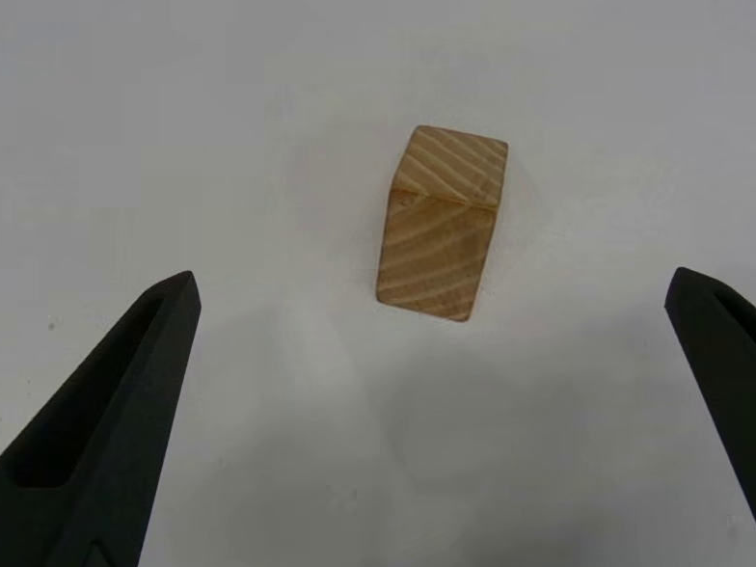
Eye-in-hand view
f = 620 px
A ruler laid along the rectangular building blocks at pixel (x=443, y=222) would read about 4.6 cm.
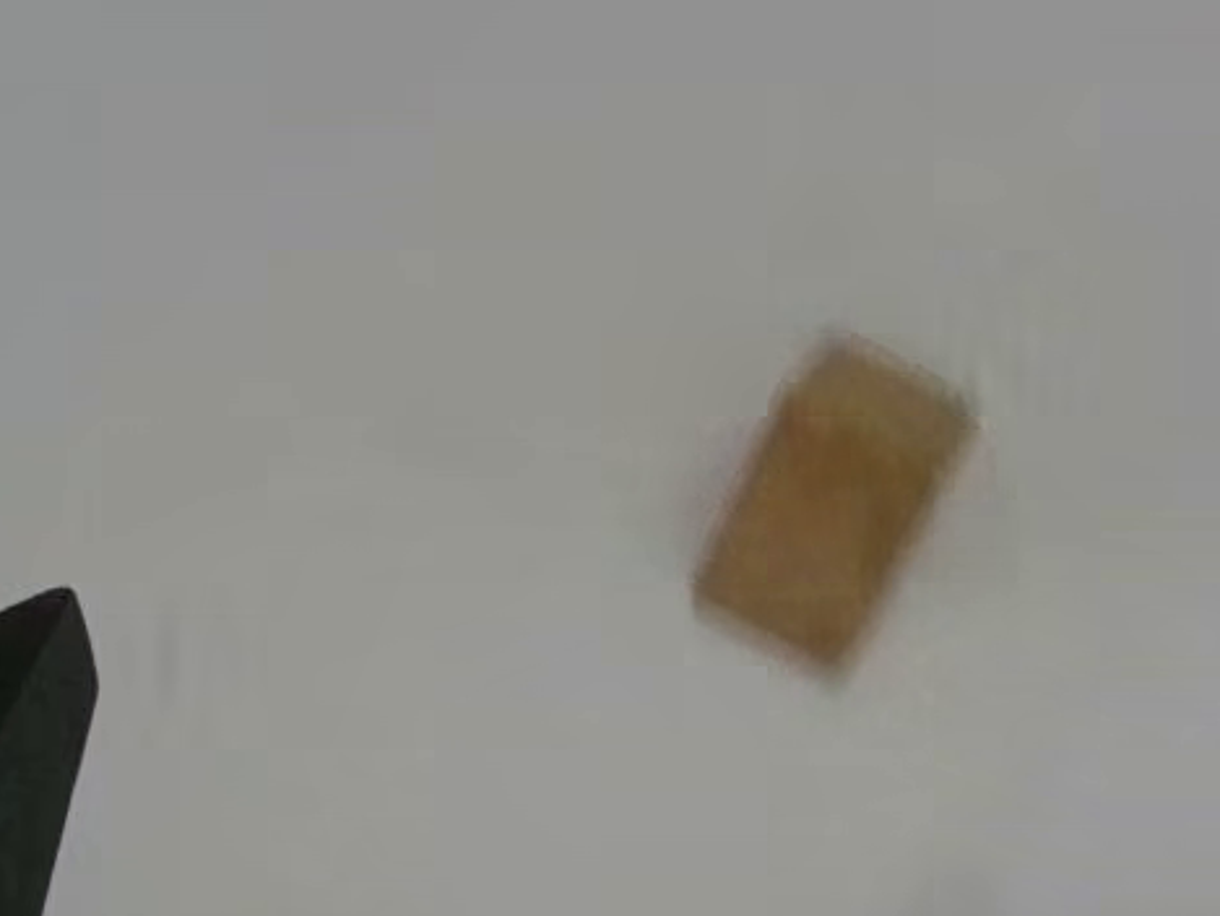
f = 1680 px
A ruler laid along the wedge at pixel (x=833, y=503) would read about 4.7 cm.
